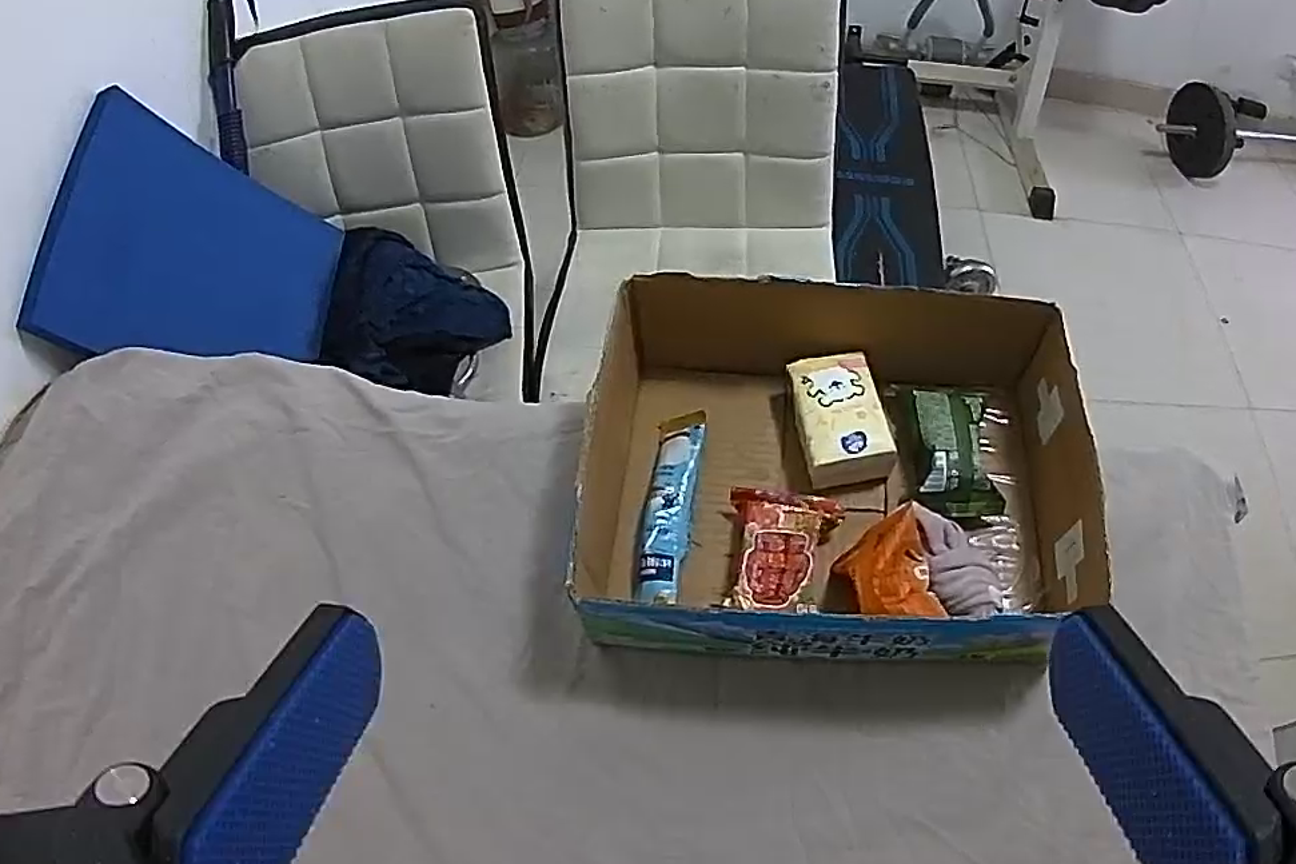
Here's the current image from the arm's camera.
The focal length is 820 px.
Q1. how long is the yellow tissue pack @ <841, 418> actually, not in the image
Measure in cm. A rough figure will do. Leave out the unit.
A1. 10

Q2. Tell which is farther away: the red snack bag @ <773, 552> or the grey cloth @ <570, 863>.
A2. red snack bag

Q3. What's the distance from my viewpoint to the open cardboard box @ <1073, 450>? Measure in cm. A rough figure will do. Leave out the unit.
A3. 51

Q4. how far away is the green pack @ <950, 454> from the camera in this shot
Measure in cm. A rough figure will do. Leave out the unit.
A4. 54

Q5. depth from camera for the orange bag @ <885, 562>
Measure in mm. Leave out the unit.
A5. 491

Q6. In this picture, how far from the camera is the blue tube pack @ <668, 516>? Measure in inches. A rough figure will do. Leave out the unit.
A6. 21

